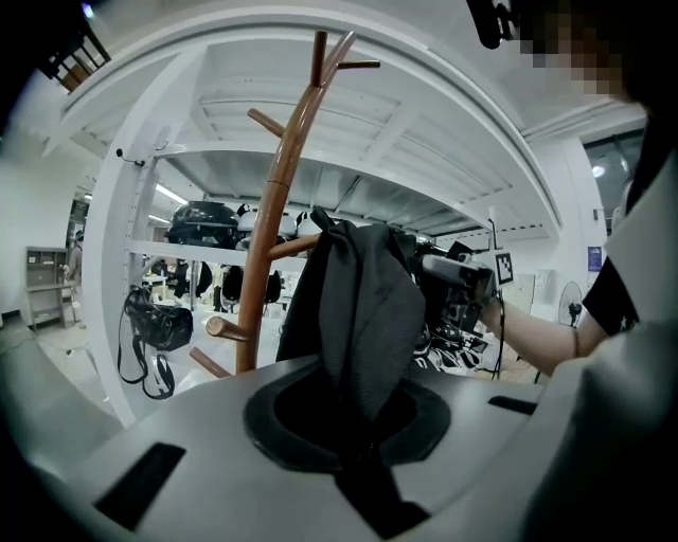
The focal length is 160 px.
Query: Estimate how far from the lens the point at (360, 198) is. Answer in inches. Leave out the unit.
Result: 35.3
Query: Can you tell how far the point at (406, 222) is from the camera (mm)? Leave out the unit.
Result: 1213
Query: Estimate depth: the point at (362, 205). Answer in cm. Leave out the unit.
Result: 101.4
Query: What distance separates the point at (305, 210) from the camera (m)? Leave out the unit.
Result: 1.156
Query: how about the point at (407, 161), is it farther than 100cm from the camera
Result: yes
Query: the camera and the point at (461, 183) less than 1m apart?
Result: no
